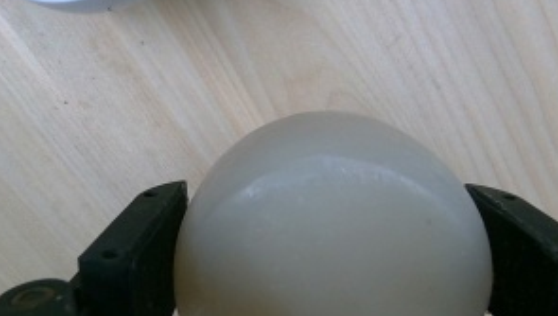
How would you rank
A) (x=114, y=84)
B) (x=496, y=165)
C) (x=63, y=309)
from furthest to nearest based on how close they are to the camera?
(x=496, y=165) > (x=114, y=84) > (x=63, y=309)

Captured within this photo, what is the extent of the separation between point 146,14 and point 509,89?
6.76 inches

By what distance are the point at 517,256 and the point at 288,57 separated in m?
0.135

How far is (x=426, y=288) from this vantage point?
75 millimetres

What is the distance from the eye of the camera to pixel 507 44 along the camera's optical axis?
0.194 m

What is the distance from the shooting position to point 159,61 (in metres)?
0.183

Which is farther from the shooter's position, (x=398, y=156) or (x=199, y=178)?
(x=199, y=178)

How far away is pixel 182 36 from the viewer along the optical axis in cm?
18.2

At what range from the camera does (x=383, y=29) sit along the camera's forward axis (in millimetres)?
188

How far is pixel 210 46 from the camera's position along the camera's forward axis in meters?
0.184

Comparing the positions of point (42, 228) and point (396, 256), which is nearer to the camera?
point (396, 256)

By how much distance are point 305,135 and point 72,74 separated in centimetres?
14.3

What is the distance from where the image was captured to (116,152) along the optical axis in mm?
190

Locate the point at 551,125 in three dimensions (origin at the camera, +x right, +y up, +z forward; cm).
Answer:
(13.8, 1.6, 20.5)

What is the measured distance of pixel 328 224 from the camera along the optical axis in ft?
0.239

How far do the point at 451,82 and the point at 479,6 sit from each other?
0.115ft

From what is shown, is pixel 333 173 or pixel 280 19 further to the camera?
pixel 280 19

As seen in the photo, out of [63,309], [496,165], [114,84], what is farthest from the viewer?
[496,165]

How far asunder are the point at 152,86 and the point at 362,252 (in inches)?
5.55

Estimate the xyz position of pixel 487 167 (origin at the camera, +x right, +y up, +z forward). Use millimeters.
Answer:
(106, -5, 207)

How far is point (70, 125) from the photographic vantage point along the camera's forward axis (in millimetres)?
186

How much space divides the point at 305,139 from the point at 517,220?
0.044 m

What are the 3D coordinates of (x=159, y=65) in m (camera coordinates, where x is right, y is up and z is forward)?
(-0.052, 0.040, 0.183)
